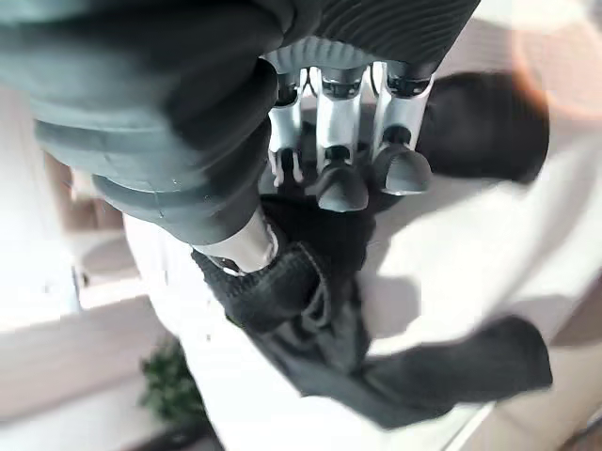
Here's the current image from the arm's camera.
From the lens, the surface at 335,331 is about 27.4 cm away.
With the surface at 182,183 set to zero depth, the surface at 456,336 sits at 22.5 cm.
The photo places the surface at 454,382 at a depth of 27.3 cm.
The camera sees the surface at 500,160 at a depth of 21.4 cm.
The distance between the camera and the surface at 393,67 comes out to 10.4 cm.
Measured point to point, the surface at 454,382 and the surface at 393,67 are 28.0 cm apart.
